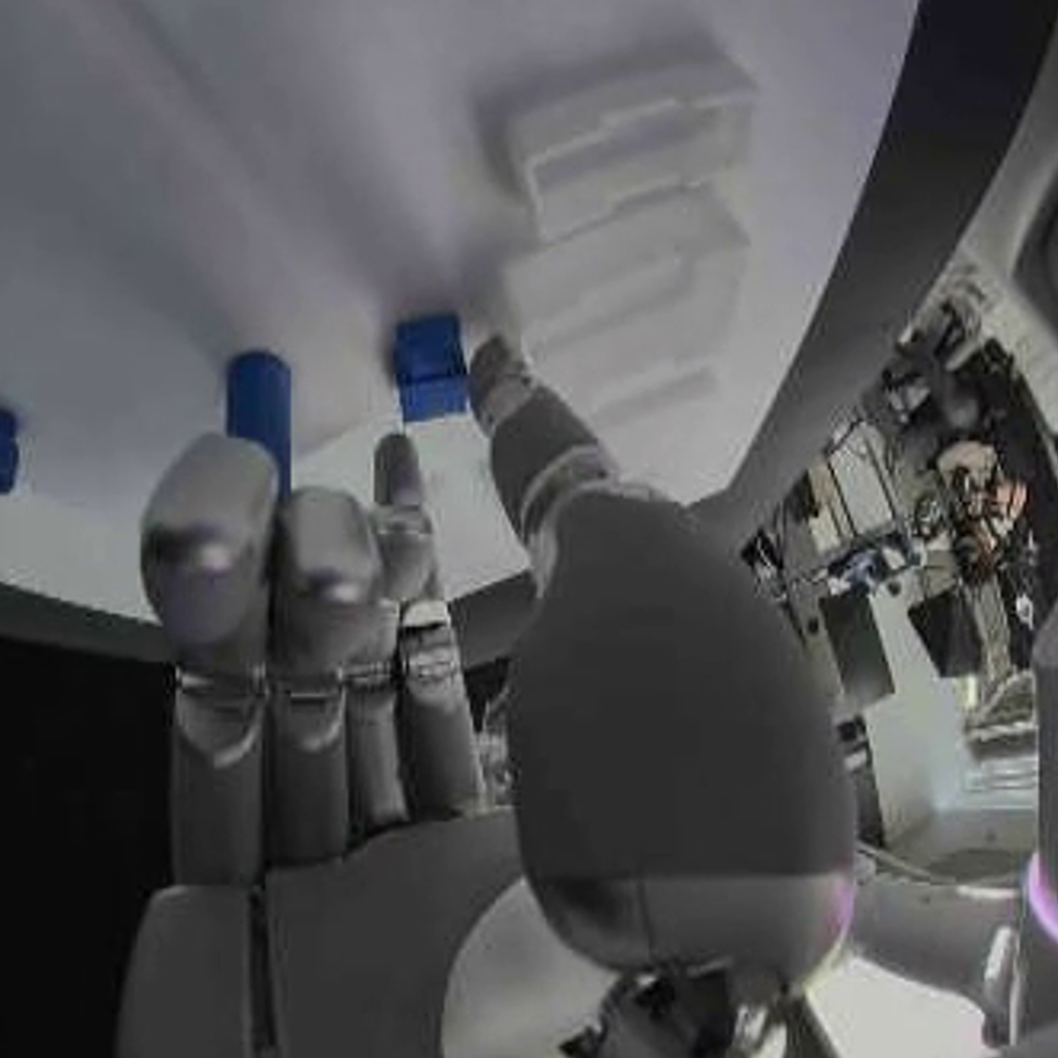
Which way, left or right in the camera view, would the blue peg need to slide to close the horizontal gap with the small blue block seen at (x=433, y=365)?
A) left
B) right
B)
If columns are counted from the image's left edge, is the blue peg's column number minus the small blue block seen at (x=433, y=365)'s negative or positive?
A) positive
B) negative
B)
